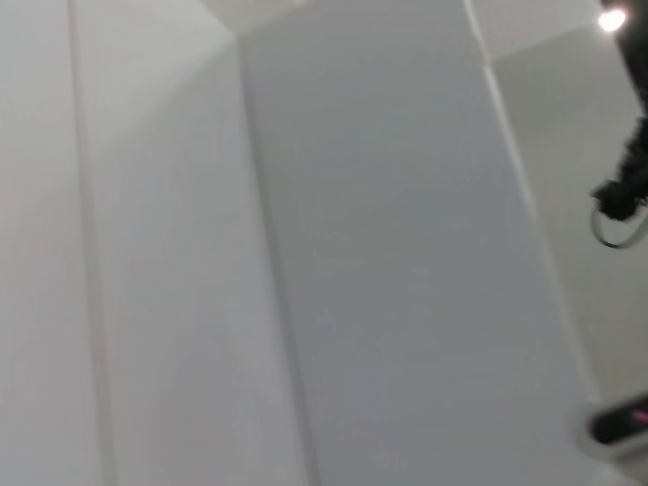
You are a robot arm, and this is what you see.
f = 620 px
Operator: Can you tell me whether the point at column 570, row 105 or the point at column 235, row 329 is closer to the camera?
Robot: the point at column 235, row 329
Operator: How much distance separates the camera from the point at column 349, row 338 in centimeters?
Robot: about 73.9 cm
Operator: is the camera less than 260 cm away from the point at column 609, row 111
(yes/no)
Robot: yes
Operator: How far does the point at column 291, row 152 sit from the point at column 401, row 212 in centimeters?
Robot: about 19.4 cm
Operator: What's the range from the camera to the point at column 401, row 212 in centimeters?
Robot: about 74.1 cm
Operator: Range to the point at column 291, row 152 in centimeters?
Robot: about 84.6 cm
